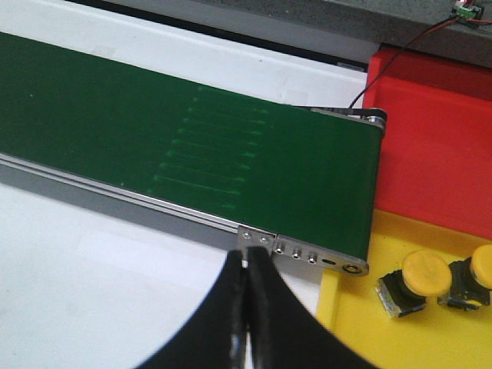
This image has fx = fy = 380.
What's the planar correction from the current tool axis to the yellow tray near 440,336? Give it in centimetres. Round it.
Right 18 centimetres, down 19 centimetres.
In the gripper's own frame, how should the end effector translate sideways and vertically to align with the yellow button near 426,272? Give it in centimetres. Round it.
Right 14 centimetres, down 11 centimetres.
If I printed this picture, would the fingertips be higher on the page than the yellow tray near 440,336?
Yes.
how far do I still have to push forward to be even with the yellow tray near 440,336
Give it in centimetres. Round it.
18 centimetres.
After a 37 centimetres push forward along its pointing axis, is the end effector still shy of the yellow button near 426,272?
No.
